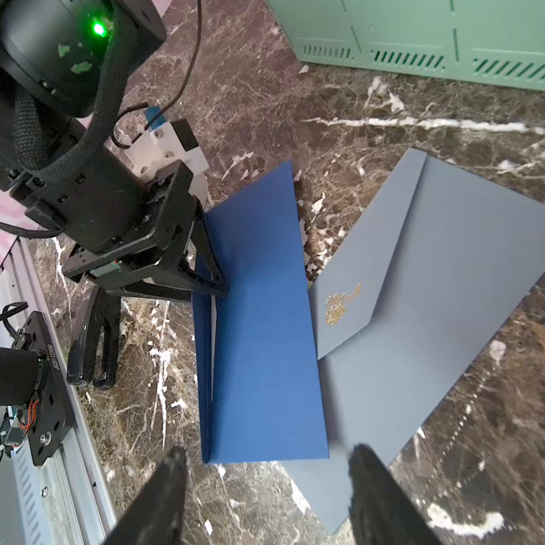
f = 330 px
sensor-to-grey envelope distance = 8.3 inches.
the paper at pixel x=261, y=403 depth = 9.7 inches.
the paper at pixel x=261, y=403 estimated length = 8.6 inches.
